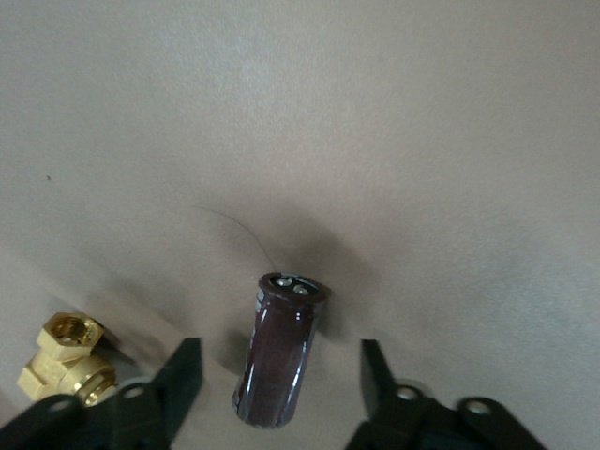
fingertip distance (the brown electrolytic capacitor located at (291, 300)): 4.0 centimetres
